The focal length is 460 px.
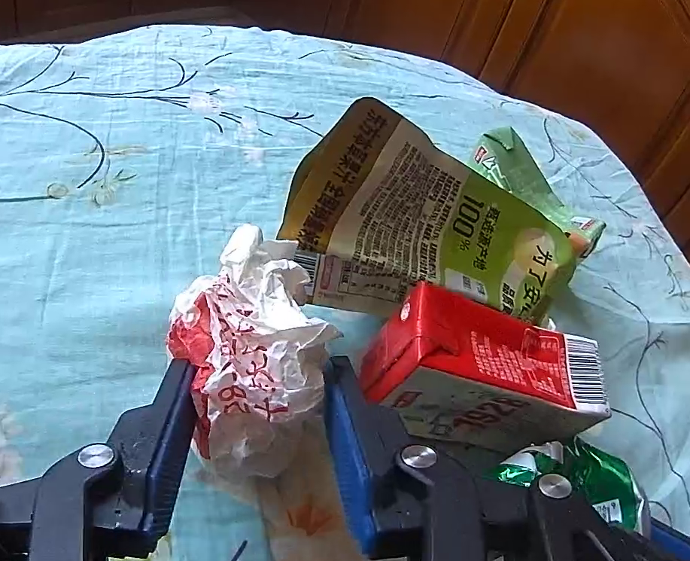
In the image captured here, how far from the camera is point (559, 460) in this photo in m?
0.14

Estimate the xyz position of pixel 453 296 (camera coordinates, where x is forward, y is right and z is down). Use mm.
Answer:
(147, 35, 5)

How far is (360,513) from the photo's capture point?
2.97 inches

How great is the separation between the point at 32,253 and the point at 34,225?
0.01 metres

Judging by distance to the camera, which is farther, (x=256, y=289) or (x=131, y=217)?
(x=131, y=217)

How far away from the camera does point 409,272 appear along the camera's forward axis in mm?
153

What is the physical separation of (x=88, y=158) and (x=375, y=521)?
0.665ft

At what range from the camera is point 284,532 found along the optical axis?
130 millimetres

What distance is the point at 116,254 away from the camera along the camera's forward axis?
16.8 centimetres

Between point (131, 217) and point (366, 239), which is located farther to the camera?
point (131, 217)

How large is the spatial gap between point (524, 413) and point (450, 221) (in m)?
0.07

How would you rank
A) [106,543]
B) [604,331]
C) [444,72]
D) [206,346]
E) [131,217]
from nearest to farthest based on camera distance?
1. [106,543]
2. [206,346]
3. [131,217]
4. [604,331]
5. [444,72]

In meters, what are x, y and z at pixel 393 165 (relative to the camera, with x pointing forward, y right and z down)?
(0.148, 0.016, -0.037)

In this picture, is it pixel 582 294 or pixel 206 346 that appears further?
pixel 582 294

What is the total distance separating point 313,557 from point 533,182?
0.675 ft

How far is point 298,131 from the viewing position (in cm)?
25.4

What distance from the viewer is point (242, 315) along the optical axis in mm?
112

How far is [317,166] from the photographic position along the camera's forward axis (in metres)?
0.14

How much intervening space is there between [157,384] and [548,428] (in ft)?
0.45

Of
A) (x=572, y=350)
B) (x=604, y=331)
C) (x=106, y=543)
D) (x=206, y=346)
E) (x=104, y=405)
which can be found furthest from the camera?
(x=604, y=331)

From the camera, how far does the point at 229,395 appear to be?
102 mm

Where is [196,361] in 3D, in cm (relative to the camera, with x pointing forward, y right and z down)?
(10.9, -3.6, 2.0)
